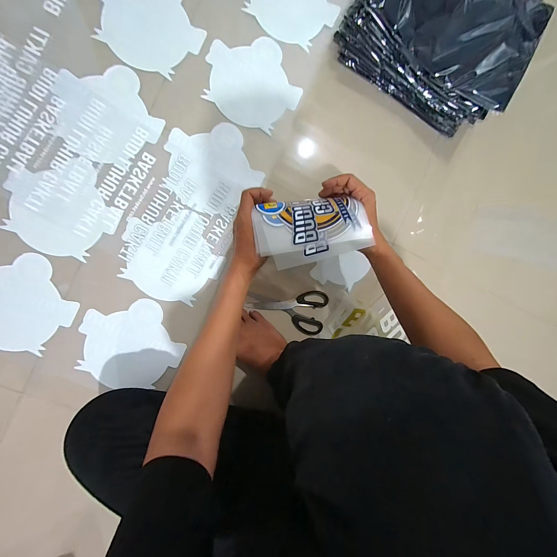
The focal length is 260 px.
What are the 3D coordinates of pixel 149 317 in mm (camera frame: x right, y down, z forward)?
(-271, 83, 536)

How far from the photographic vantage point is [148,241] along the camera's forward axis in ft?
1.727

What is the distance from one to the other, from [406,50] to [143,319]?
75.1cm

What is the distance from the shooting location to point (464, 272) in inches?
26.87

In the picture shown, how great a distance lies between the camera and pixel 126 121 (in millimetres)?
504

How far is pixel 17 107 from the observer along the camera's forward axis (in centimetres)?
47.6

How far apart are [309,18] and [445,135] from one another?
397mm

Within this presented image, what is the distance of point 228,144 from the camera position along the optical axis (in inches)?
21.16

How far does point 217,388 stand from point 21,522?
1.917ft

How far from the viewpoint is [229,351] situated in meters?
0.383

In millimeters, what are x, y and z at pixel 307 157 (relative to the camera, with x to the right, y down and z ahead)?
(64, -270, 570)

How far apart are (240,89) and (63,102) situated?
33.8 centimetres

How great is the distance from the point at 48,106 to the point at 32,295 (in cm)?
36.2

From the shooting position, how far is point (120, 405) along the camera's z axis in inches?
16.35

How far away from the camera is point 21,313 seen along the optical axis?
496 millimetres

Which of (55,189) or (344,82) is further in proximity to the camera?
(344,82)

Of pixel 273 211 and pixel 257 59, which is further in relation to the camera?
pixel 257 59

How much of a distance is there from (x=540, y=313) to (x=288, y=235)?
74.6 centimetres

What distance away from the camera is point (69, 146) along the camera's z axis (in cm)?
49.3

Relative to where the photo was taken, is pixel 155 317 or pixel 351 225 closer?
pixel 351 225

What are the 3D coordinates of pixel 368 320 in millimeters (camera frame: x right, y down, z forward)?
(201, 94, 572)
